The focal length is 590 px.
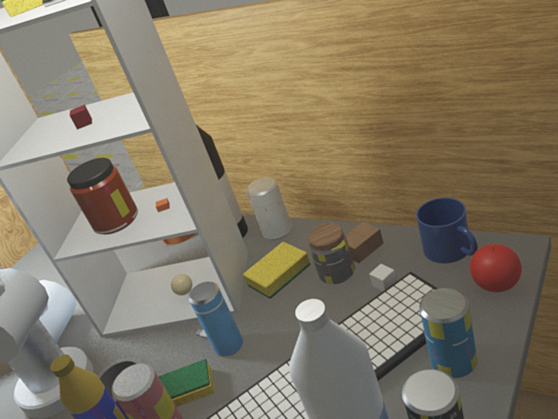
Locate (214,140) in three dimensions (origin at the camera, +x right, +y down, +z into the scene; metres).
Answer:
(-0.176, -0.188, 1.601)

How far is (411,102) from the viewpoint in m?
1.25

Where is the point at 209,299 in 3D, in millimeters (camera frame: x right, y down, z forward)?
(-111, 144, 937)

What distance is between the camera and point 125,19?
860 millimetres

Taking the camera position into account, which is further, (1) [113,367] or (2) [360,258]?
(2) [360,258]

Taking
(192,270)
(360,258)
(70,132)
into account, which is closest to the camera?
(70,132)

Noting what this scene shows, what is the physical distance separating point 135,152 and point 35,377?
0.92 meters

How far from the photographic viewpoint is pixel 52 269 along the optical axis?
4.624 feet

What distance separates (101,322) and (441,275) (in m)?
0.65

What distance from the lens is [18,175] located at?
0.99m

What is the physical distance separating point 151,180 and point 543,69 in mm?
1184

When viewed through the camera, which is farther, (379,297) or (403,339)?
(379,297)

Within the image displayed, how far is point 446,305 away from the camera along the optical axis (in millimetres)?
796

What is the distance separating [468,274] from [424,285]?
0.08m

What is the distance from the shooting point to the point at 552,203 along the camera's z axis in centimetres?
124.4

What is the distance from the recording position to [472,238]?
38.50 inches

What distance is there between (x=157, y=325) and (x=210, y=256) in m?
0.21

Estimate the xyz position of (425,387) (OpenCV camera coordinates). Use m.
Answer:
(0.176, 0.212, 0.701)

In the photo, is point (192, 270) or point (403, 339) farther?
point (192, 270)

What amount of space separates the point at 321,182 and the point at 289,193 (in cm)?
11.4

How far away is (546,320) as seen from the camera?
1.45 metres

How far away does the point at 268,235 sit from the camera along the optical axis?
1239mm

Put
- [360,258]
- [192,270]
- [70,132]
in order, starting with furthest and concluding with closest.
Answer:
1. [192,270]
2. [360,258]
3. [70,132]
